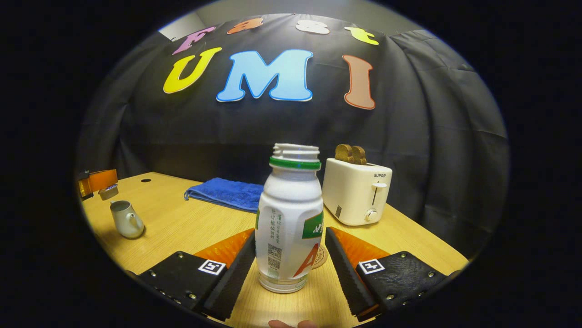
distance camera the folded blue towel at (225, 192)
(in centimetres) 37.8 centimetres
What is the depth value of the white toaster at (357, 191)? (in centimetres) 27.3 centimetres
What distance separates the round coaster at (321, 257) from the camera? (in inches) 7.6 inches
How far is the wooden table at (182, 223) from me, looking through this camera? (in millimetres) 226 millimetres
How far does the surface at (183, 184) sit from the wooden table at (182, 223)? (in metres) 0.318 metres
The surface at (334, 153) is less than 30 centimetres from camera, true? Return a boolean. false
